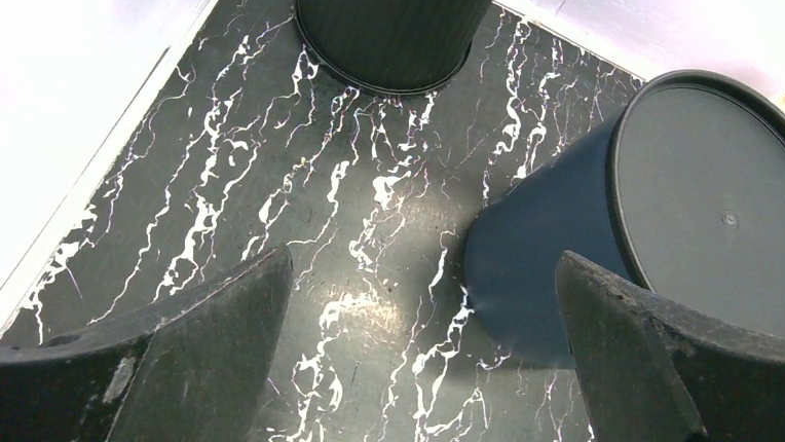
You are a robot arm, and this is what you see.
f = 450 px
Prompt: right of the claw: the large container at column 687, row 195?
Options: Yes | No
Response: Yes

Prompt: how far in front of the tool tip is the large container at column 687, row 195, along the approach
Options: 55 mm | 228 mm | 27 mm | 112 mm
Response: 112 mm

